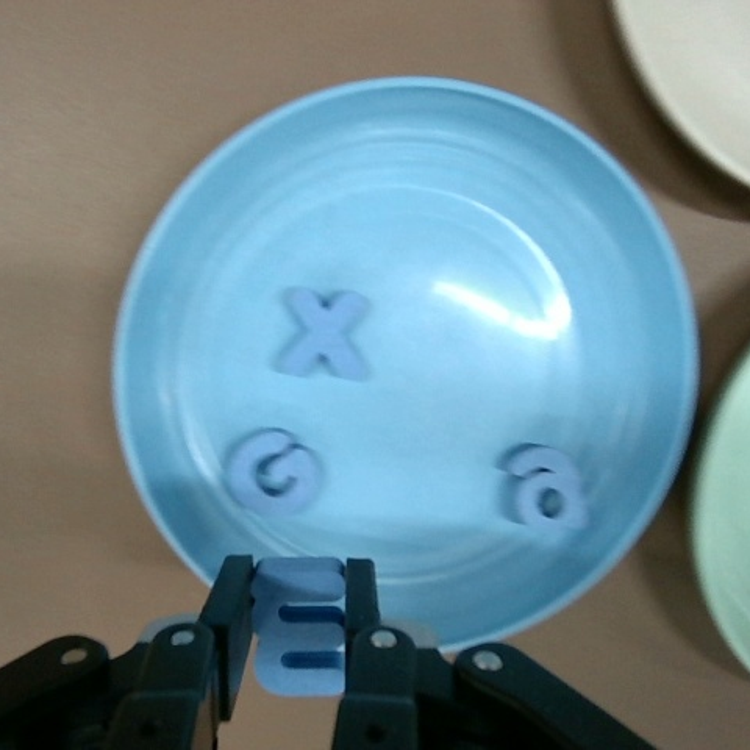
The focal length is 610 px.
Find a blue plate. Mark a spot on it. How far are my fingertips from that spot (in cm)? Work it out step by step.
Where the fingertips would meet: pixel (298, 610), depth ≈ 16.4 cm
Blue plate: pixel (405, 336), depth ≈ 22.1 cm
Forward = object depth - fingertip depth = 22.1 - 16.4 = 5.7 cm
Right of the fingertips ≈ 3.5 cm
Down from the fingertips ≈ -7.9 cm
Straight-line distance = √(forward² + right² + down²) = √(5.7² + 3.5² + (-7.9)²) = 10.4 cm
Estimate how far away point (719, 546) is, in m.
0.227
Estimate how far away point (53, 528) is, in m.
0.232
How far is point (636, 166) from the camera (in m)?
0.222
